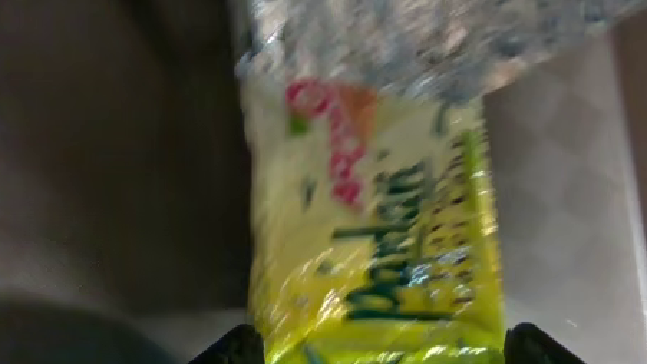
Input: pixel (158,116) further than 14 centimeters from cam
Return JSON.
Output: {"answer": false}
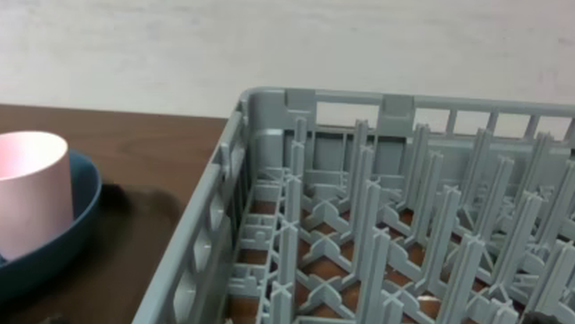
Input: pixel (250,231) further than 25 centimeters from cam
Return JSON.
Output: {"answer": true}
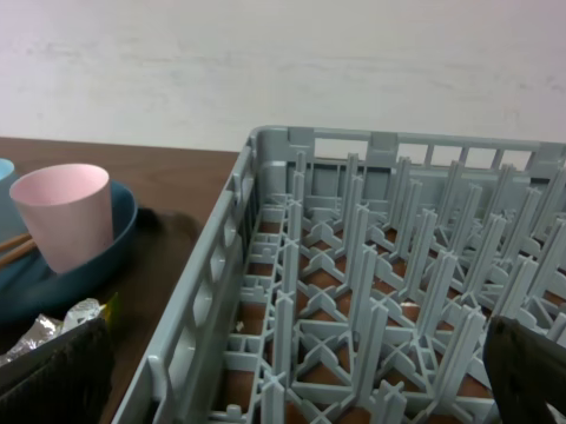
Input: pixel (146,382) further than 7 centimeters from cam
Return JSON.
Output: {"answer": true}
